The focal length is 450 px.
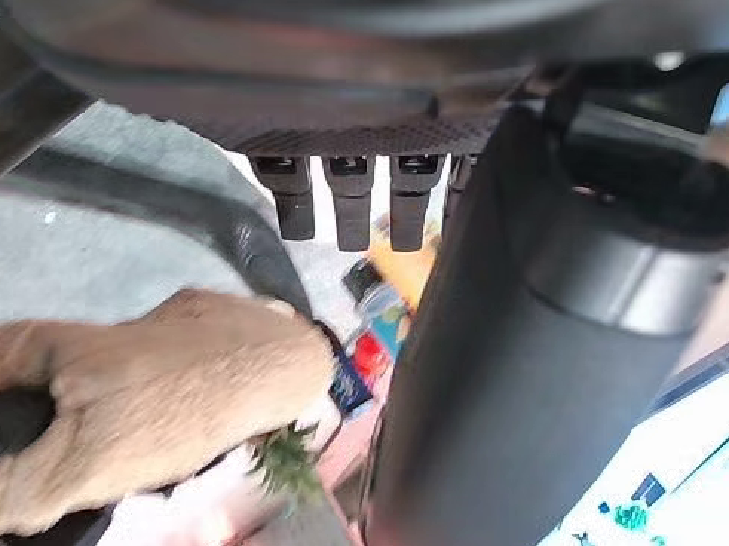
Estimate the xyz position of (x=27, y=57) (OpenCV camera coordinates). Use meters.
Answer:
(-0.176, -0.113, 0.236)

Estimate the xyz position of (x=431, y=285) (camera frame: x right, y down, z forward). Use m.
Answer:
(0.010, 0.002, 0.069)

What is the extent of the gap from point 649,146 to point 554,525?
0.06 metres

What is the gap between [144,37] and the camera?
2.26 inches

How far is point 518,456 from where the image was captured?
0.06m

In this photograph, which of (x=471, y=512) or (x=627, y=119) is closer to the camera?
(x=627, y=119)

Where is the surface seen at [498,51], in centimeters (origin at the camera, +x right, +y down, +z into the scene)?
(1.6, -2.6, 5.2)

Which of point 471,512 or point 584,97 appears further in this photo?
point 471,512

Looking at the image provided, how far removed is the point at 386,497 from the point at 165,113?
77 millimetres

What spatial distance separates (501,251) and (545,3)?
1.04 inches

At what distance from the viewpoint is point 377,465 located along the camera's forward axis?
86mm

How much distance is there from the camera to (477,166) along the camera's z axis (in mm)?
61

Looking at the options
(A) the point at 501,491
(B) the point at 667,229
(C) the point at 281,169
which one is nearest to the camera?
(B) the point at 667,229

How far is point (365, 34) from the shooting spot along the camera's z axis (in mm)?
52

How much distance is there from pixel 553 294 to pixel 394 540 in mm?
62

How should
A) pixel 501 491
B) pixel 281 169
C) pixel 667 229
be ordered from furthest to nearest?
pixel 281 169 > pixel 501 491 > pixel 667 229

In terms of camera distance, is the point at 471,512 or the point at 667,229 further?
the point at 471,512

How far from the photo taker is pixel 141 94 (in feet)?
0.22

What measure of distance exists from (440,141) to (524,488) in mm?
59

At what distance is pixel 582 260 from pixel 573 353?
1.2cm

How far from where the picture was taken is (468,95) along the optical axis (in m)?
0.06

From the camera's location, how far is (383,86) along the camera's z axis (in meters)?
0.06

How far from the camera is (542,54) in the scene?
5.2 centimetres
